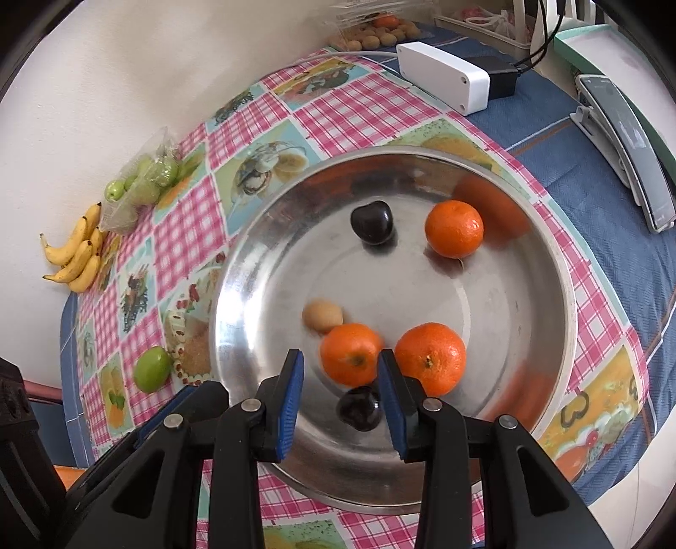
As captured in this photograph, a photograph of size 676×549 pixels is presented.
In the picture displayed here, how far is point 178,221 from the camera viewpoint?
0.911 ft

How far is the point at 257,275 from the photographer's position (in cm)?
19.3

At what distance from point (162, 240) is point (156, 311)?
0.316ft

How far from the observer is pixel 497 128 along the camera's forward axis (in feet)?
0.56

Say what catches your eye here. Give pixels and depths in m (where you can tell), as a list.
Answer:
- round metal pan (562, 295)
- small tan fruit (323, 316): 0.169 m
- white box (443, 77)

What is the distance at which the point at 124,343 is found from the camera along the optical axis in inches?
10.52

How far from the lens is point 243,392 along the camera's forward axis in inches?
6.36

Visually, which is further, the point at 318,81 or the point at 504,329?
the point at 318,81

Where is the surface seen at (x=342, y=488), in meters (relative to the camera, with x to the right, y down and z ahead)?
(0.003, 0.116, 0.120)

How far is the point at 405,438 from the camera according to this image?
0.07 metres

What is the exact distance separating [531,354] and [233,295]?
0.21 metres

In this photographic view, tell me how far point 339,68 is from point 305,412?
0.41m

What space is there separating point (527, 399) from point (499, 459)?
0.08 m

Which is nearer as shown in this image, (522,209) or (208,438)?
(208,438)

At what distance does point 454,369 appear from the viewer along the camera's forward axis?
11.5 centimetres

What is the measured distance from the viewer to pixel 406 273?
0.17 meters

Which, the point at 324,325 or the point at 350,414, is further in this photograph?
the point at 324,325

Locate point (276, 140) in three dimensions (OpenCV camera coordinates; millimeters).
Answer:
(-68, -169, 252)
